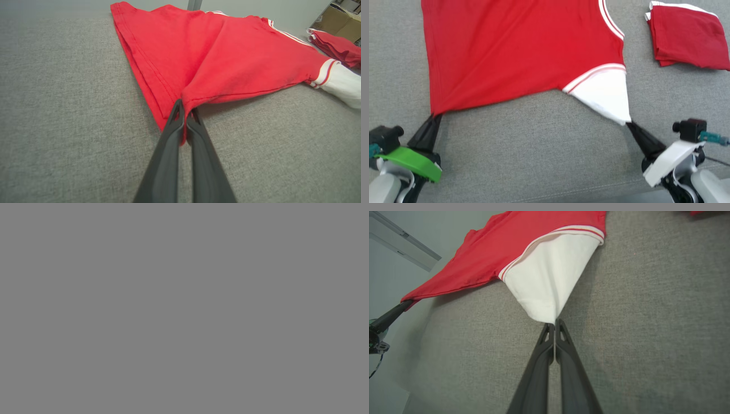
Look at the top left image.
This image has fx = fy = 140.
Compared with the surface at 138,32, is the surface at 93,122 closer to the camera?
Answer: Yes
The surface at 74,141 is less than 0.05 m from camera, true?
Answer: No
Checking: how far is the surface at 119,174 from my camera right now (m)?
Answer: 0.104 m
Distance of the surface at 254,143 from the lens (m)?
Answer: 0.142 m
